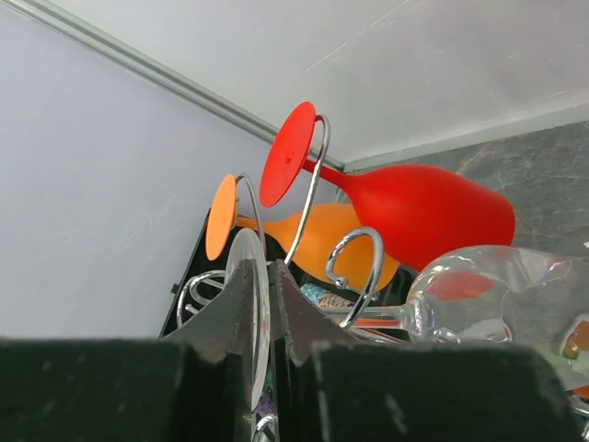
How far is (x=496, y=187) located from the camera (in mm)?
537

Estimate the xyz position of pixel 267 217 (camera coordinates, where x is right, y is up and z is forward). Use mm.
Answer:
(-56, 6, 799)

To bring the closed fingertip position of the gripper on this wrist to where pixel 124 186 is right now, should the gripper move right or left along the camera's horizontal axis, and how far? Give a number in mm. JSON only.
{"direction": "left", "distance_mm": 294}

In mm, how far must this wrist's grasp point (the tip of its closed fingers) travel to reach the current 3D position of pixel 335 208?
234

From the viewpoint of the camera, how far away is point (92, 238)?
669mm

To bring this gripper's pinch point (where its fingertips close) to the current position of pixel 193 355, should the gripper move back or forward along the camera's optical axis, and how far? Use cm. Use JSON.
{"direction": "back", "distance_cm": 11.4}

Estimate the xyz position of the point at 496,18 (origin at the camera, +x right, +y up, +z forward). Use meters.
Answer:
(0.207, 0.208, 0.422)

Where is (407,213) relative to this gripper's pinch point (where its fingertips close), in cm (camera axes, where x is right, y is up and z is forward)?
(8.9, 2.3, 13.1)

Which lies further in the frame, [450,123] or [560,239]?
[450,123]

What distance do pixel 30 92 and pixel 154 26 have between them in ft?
0.77

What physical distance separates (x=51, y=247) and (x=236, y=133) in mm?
400

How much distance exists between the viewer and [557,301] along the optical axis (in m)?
0.17

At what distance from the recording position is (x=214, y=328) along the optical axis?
8.2 centimetres

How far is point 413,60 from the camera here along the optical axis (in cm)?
51.7

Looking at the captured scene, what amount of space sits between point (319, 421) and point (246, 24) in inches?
23.09

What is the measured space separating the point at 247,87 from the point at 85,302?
18.56 inches

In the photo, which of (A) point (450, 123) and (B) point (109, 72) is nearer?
(A) point (450, 123)

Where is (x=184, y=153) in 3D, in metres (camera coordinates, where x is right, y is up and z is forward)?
(-0.212, 0.130, 0.752)

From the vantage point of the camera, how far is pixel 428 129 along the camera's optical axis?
65.8cm

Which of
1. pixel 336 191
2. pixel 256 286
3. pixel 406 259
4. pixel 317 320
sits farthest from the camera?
pixel 336 191

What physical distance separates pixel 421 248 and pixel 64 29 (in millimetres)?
680

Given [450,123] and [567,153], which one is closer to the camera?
[567,153]

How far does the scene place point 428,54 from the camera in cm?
50.0

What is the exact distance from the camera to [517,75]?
490 mm

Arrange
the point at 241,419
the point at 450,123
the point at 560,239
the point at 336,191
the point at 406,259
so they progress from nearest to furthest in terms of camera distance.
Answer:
1. the point at 241,419
2. the point at 406,259
3. the point at 560,239
4. the point at 450,123
5. the point at 336,191

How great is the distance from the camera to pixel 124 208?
2.289 feet

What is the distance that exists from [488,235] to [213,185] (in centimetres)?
58.2
